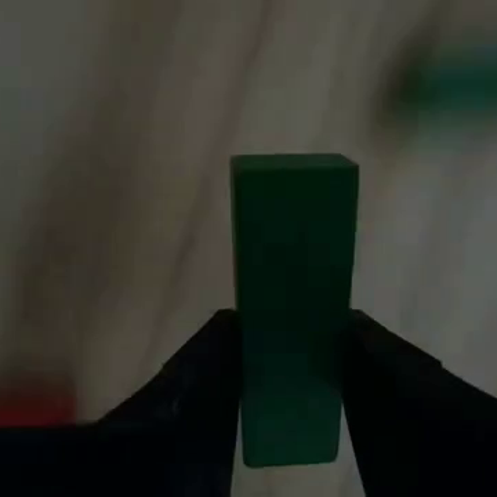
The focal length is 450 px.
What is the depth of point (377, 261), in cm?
16.8
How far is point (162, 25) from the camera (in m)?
0.14
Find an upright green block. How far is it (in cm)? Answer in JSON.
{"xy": [291, 307], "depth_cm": 9.2}
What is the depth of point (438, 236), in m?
0.17
